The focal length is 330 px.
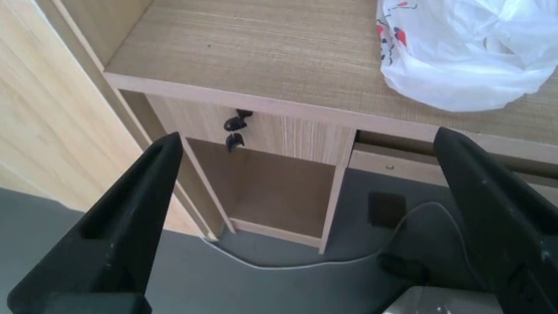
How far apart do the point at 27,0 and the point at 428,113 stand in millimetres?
435

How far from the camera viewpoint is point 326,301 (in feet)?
3.067

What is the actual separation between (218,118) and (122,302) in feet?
1.366

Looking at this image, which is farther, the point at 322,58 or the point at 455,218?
the point at 455,218

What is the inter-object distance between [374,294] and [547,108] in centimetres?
73.0

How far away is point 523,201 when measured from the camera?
92 millimetres

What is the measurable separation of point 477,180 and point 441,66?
253mm

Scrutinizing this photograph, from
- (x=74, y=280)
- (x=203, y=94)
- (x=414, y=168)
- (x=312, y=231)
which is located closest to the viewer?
(x=74, y=280)

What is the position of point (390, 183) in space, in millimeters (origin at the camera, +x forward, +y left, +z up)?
(1120, -381, -90)

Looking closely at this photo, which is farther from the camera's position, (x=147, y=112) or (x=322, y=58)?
(x=147, y=112)

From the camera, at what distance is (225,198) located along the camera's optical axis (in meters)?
0.866

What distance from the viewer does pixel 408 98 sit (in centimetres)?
37.3

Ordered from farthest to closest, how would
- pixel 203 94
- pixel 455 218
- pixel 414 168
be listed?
1. pixel 455 218
2. pixel 414 168
3. pixel 203 94

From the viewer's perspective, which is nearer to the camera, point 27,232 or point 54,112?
point 54,112

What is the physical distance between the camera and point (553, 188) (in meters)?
0.418

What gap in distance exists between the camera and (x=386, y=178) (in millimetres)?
1131

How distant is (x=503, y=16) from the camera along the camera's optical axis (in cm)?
24.1

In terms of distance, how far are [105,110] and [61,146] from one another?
0.730ft

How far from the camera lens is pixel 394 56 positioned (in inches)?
14.25

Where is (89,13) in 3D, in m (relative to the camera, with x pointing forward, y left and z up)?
(0.380, 0.225, 0.171)

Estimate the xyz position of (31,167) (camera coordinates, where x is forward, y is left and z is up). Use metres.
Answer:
(0.743, 0.576, -0.023)

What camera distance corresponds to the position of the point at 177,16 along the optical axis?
1.519 feet

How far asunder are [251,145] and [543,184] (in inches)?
15.64
